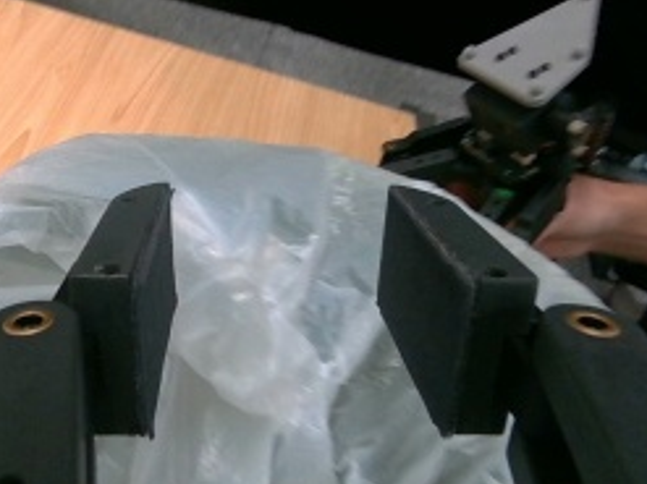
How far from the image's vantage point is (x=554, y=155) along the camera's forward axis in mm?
322

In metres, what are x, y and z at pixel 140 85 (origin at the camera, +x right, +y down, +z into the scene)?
(-0.151, -0.130, 0.453)

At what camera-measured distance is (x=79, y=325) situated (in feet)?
0.239

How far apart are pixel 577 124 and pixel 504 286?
0.256 m

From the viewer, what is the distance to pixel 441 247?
3.65 inches

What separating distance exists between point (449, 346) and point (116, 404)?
1.98 inches

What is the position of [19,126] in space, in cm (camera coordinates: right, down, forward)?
(-22.3, -8.5, 39.1)

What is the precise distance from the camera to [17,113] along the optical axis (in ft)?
1.301

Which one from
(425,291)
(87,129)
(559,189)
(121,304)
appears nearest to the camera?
(121,304)

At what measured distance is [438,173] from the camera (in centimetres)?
34.7

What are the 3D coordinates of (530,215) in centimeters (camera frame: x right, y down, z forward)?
(10.8, -1.4, 31.9)

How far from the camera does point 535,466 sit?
75 mm

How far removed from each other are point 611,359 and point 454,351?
0.021 m

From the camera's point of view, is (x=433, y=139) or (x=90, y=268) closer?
(x=90, y=268)

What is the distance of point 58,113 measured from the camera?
1.340ft

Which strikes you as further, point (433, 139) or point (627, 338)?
point (433, 139)

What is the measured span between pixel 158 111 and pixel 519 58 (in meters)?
0.268

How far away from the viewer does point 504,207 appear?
330mm

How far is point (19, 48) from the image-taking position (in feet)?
1.436

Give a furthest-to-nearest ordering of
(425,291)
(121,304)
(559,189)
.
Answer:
(559,189)
(425,291)
(121,304)

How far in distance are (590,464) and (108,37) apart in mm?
508

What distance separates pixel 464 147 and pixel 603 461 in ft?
0.946

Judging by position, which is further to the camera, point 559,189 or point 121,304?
point 559,189
